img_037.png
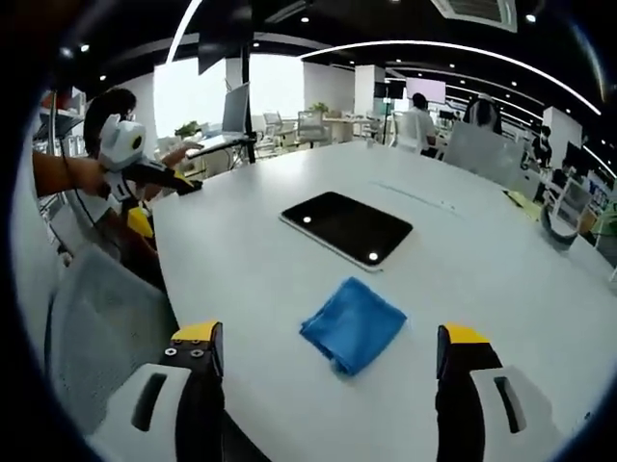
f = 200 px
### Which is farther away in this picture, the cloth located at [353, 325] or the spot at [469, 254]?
the spot at [469, 254]

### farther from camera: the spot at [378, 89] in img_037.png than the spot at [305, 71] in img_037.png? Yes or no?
no

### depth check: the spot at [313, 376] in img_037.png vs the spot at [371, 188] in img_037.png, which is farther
the spot at [371, 188] in img_037.png

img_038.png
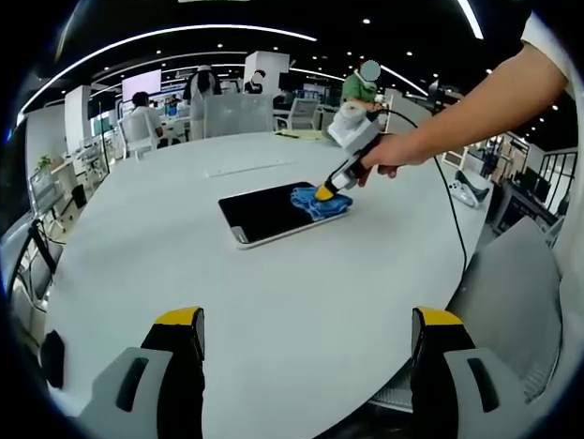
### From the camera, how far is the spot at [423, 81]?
3939 mm

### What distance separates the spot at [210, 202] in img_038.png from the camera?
427 mm

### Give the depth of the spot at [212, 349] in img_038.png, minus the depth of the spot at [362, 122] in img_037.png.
-3689 mm

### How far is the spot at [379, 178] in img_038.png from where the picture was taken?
610 mm

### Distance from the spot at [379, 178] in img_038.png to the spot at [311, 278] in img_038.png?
483 mm

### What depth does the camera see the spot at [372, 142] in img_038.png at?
309 mm

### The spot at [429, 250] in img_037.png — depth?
330 mm

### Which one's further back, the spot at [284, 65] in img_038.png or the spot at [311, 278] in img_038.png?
the spot at [284, 65] in img_038.png

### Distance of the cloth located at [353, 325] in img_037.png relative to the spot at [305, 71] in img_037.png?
6446 mm

